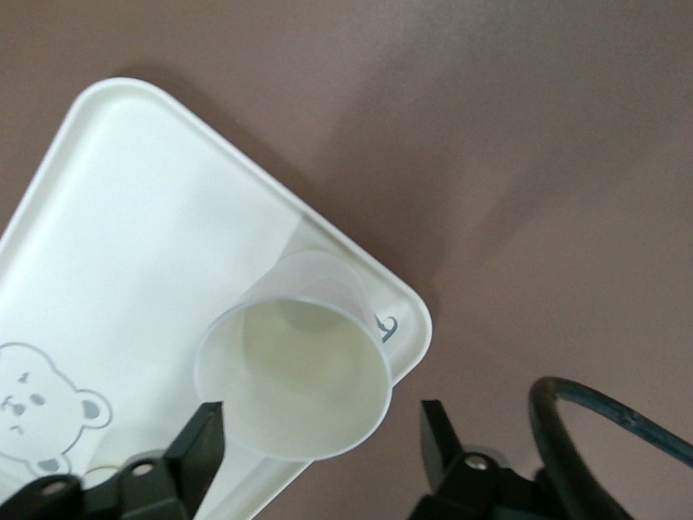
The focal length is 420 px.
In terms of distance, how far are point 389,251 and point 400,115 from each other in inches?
2.86

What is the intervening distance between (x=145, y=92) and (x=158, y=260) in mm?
88

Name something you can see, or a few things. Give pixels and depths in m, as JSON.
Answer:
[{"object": "tray", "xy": [142, 217], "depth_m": 0.227}]

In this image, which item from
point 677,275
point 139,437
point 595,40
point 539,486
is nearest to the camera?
point 539,486

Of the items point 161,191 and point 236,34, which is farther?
point 161,191

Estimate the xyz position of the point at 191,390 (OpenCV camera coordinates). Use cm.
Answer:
(-10.0, 8.2, 26.5)

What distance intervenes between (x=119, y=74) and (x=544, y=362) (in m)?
0.287

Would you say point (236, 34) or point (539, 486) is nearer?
point (539, 486)

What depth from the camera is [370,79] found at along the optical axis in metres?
0.206

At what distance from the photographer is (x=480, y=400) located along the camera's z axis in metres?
0.268

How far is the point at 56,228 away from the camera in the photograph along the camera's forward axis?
0.229 metres

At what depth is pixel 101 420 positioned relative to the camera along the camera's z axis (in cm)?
27.3

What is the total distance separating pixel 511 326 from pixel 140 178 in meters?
0.225

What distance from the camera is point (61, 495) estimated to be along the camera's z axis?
0.098m

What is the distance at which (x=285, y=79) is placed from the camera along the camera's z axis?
0.207m

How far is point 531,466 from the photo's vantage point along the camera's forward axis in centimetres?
28.5

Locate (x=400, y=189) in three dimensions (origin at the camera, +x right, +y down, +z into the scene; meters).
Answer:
(0.027, -0.039, 0.223)

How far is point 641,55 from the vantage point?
0.649ft
